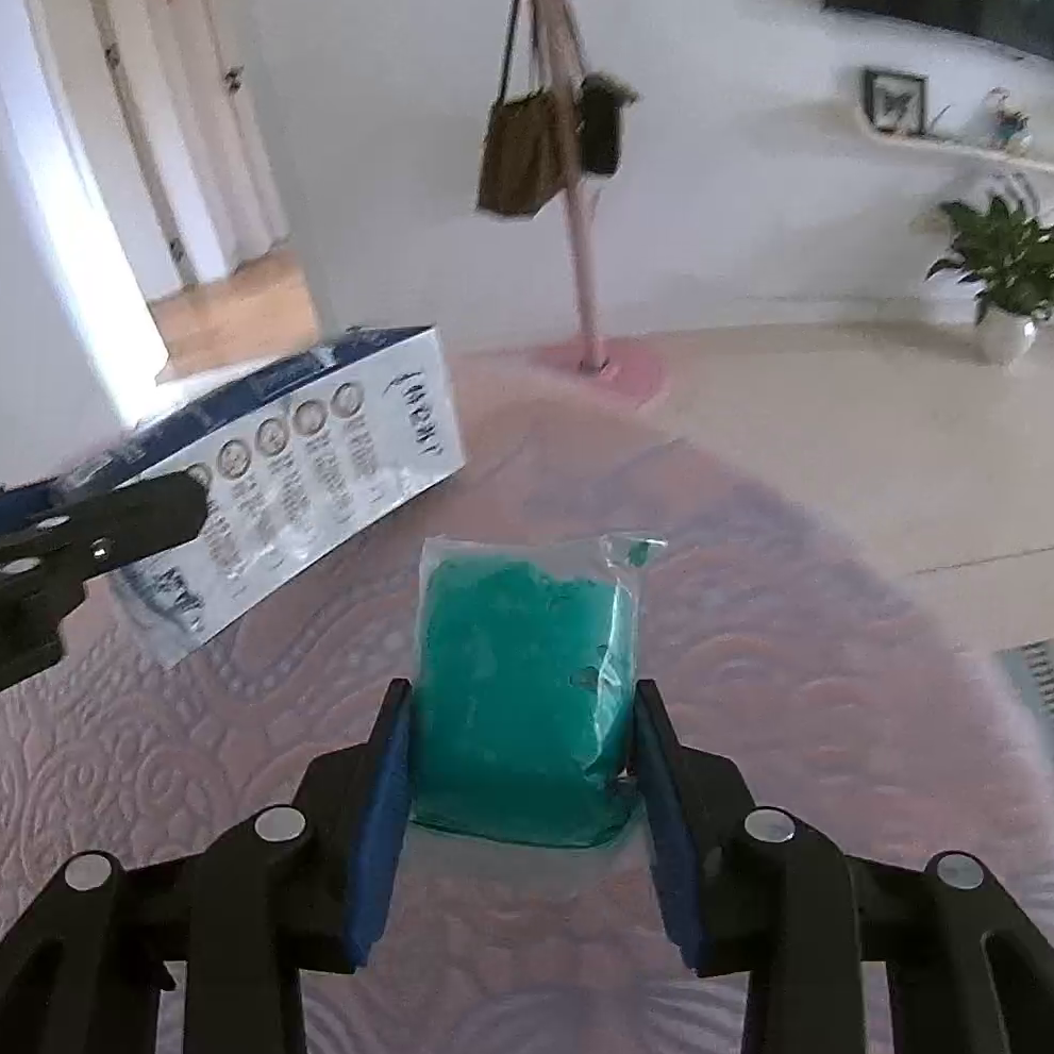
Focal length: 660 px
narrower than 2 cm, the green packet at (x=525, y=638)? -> no
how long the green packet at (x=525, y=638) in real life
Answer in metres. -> around 0.055 m
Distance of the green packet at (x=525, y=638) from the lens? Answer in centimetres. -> around 11.4 cm
